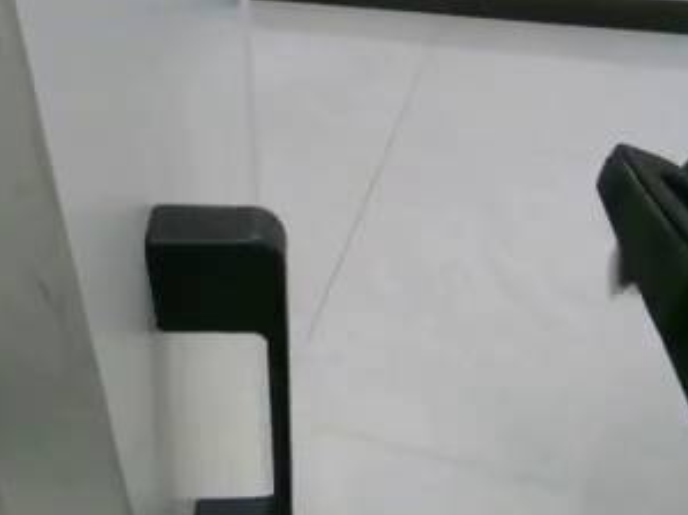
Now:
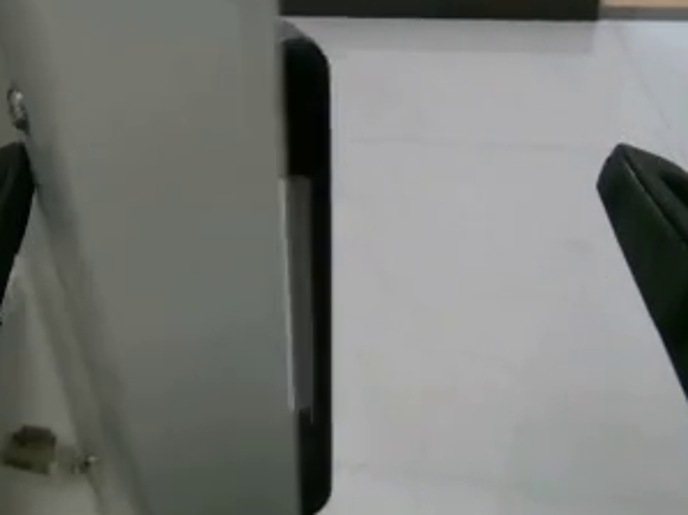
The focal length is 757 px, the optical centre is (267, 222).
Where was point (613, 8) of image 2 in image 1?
out of view
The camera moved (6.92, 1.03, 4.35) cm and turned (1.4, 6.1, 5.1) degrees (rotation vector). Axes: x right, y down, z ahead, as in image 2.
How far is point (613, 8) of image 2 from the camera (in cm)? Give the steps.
In image 1: out of view, so can't triangulate
Depth by eye ≈ 163.9 cm
